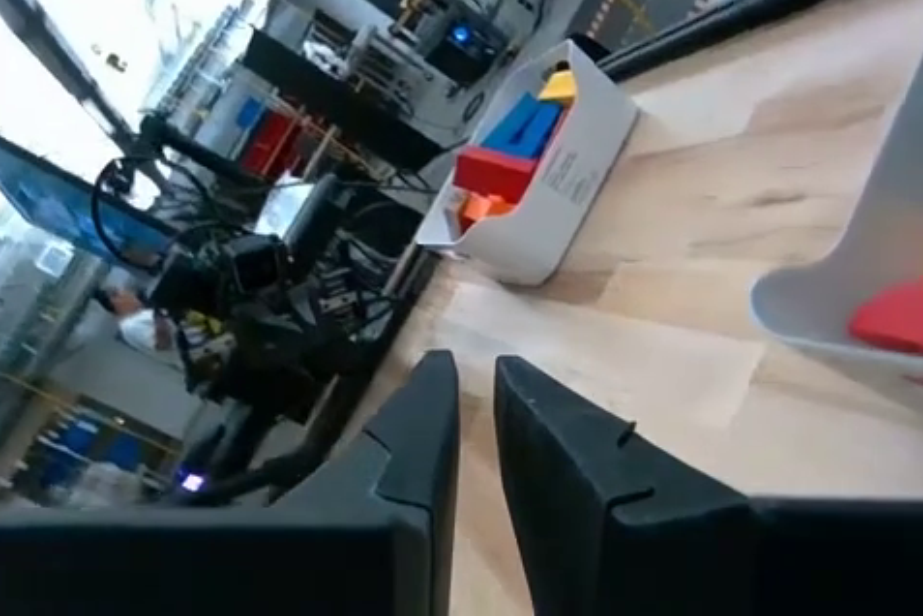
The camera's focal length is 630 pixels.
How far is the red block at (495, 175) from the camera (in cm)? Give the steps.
Real size ≈ 6.3 cm
Edges: (457, 167), (529, 183)
Size in pixels = √((529 − 457)² + (183 − 167)²) = 74 px
Distance = focal length × real size ÷ size in pixels = 630 × 6.3 ÷ 74 = 53.6 cm
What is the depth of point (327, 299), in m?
0.63
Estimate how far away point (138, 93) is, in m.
4.72
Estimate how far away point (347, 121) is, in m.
4.29
